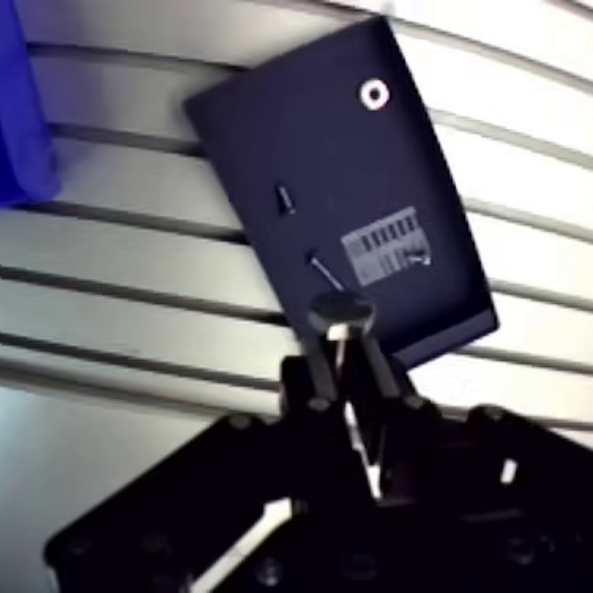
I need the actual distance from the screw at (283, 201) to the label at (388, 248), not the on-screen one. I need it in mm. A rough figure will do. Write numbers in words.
Seventy-four millimetres
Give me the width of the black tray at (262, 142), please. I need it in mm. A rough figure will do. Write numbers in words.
One hundred twenty-nine millimetres
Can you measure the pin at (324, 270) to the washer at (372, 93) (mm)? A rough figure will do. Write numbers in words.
One hundred thirteen millimetres
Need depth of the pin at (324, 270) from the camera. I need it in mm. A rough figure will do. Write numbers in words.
Three hundred seventy-four millimetres
